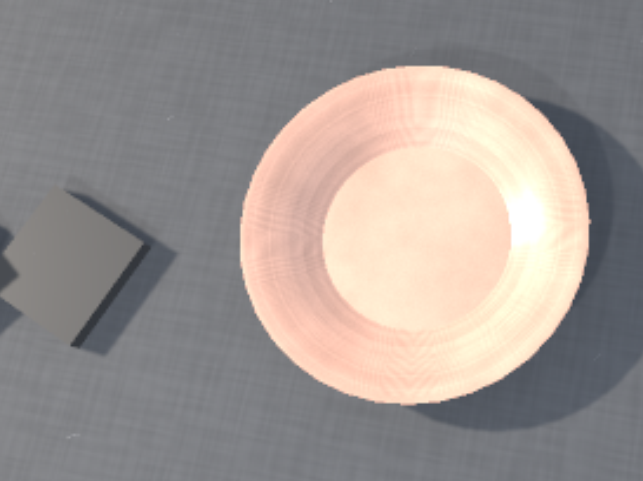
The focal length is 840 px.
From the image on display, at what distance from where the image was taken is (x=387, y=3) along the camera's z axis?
44.3cm

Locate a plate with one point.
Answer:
(415, 234)

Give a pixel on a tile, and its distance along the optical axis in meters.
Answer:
(67, 267), 0.434 meters

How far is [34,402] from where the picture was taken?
1.405 ft

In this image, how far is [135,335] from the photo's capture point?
16.73 inches

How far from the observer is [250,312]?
414mm

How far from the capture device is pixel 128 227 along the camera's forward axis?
442 millimetres

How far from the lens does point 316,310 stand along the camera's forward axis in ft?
1.30

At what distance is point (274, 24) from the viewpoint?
0.46 m
